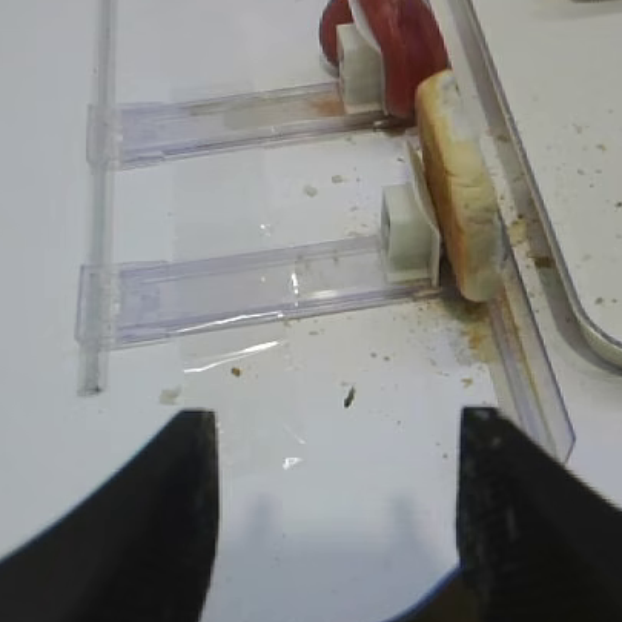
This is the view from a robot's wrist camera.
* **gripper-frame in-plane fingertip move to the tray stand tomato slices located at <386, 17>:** Right by 2.5 centimeters, up by 5.9 centimeters.
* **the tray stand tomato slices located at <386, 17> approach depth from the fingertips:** 26.0 centimeters.
